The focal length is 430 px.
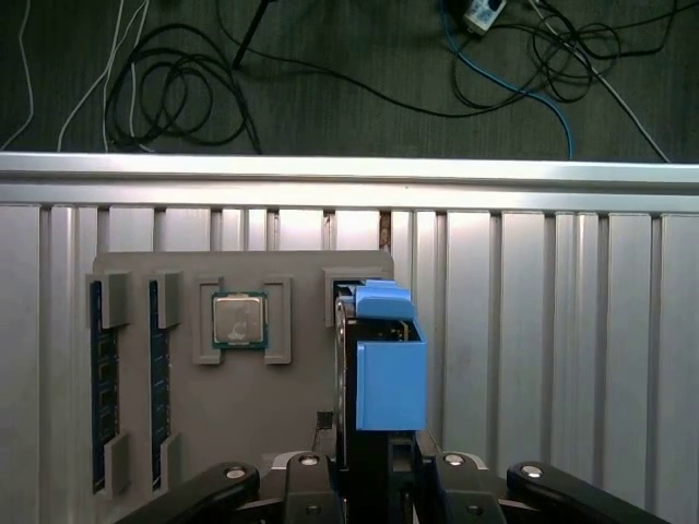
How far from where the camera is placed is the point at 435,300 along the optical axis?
0.310 m

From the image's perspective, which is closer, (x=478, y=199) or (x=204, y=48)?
(x=478, y=199)

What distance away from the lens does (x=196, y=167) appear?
30.3 centimetres

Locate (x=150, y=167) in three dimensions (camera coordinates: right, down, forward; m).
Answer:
(-0.140, -0.071, 0.302)

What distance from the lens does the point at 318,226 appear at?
1.007ft

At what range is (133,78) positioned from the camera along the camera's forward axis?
3.738ft

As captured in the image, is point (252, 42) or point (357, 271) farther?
point (252, 42)

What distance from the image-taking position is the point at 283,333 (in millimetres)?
289

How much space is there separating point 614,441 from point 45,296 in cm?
42.4

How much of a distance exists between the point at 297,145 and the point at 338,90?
0.603 feet

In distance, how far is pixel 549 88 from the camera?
1161 mm

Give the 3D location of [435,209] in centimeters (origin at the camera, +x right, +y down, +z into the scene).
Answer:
(6.1, -4.2, 30.9)

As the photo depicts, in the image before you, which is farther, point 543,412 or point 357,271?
point 543,412

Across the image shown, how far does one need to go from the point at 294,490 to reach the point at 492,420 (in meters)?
0.252

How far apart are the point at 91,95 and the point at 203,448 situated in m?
1.180

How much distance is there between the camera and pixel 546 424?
1.026 ft

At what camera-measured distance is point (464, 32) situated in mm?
1152

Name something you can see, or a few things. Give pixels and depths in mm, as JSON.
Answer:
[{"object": "square silver processor chip", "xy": [238, 321], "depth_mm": 285}, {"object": "ribbed aluminium table", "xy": [546, 349], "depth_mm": 313}, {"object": "flat grey plastic holder tray", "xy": [296, 427], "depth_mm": 299}]
